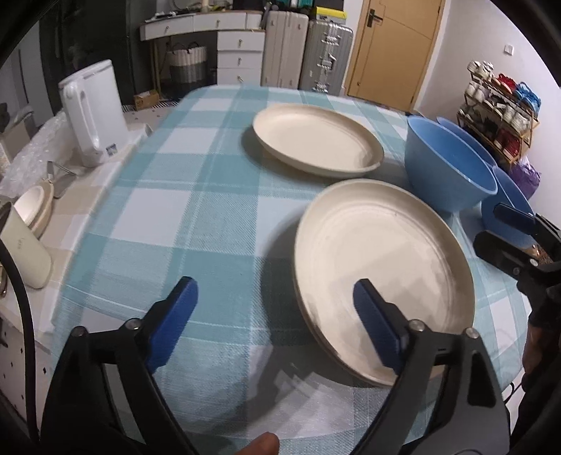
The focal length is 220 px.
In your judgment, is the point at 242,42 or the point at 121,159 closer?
the point at 121,159

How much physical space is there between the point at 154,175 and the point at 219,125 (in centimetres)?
17.1

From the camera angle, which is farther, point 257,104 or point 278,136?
point 257,104

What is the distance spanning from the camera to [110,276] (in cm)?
16.7

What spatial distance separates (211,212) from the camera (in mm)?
236

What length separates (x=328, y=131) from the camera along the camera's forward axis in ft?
1.284

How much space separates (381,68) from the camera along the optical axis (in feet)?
6.425

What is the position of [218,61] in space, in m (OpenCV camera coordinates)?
(-0.546, -1.484, 1.461)

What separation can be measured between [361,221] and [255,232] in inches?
4.84

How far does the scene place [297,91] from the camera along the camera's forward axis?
1.787 feet

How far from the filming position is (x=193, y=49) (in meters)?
1.323

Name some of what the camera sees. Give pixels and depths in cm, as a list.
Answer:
- checked tablecloth [195,217]: 23.0 cm

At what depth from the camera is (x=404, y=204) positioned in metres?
0.251

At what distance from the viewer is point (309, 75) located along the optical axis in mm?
1525

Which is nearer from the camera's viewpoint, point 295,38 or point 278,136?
point 278,136

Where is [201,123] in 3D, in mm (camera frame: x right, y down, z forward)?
(-151, -199, 364)

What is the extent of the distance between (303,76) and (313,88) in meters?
0.144

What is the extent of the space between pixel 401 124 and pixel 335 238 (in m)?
0.546
